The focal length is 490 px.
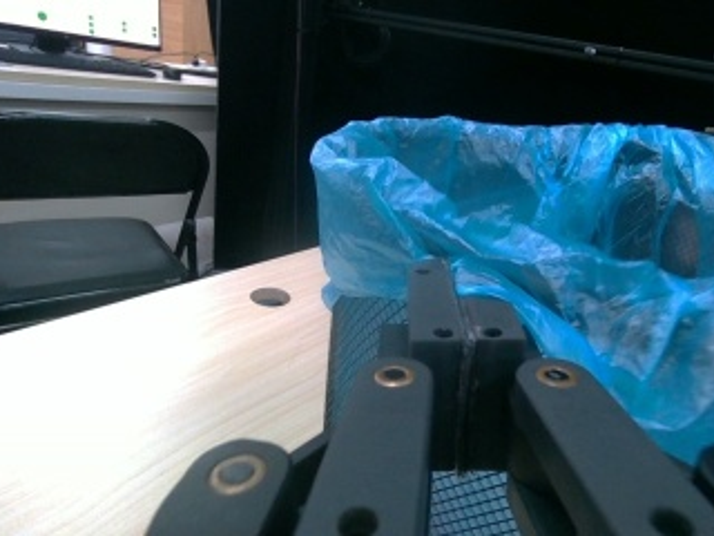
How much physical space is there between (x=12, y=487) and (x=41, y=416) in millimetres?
69

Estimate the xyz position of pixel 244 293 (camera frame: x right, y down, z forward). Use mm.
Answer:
(-140, 32, 625)

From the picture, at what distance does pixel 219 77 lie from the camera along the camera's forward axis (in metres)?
1.56

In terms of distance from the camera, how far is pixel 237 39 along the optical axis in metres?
1.53

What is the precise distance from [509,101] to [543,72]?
0.385 ft

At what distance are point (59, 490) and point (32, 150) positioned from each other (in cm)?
73.1

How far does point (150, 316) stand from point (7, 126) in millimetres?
523

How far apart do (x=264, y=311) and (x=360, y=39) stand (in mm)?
1311

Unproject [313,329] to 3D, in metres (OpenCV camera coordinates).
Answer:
(-0.049, 0.071, 0.572)

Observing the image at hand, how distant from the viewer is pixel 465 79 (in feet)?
4.62

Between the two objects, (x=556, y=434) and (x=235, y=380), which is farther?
(x=235, y=380)

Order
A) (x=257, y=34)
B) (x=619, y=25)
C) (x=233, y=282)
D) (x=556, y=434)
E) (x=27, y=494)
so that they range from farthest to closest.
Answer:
(x=257, y=34)
(x=619, y=25)
(x=233, y=282)
(x=27, y=494)
(x=556, y=434)

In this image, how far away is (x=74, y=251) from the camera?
45.73 inches

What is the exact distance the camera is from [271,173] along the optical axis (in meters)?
1.79

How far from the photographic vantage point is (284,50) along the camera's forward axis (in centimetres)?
161.3

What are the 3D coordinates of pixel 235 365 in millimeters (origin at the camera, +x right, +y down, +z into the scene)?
(-119, 96, 493)

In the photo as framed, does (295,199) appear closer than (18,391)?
No

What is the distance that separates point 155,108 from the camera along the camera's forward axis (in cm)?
166.9

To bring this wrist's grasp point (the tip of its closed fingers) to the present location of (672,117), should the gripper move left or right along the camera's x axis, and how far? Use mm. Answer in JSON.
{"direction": "right", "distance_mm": 731}

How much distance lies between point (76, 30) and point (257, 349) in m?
1.66

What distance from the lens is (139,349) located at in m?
0.49

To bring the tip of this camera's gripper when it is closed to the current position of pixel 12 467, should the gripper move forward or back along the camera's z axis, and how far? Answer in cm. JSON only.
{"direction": "forward", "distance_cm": 24.5}

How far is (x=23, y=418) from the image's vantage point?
398 millimetres

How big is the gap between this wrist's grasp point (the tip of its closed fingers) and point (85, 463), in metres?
0.36

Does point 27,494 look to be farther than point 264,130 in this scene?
No

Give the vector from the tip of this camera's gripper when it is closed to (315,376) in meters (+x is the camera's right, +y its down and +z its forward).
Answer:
(-0.060, 0.101, 0.380)

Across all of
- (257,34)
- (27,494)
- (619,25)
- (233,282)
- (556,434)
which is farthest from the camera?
(257,34)
